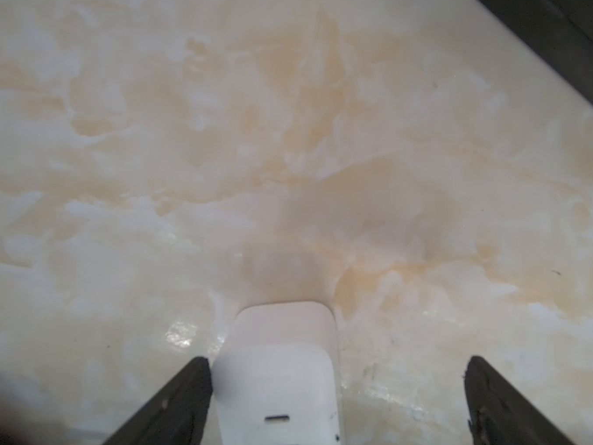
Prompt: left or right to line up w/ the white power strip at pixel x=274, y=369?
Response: left

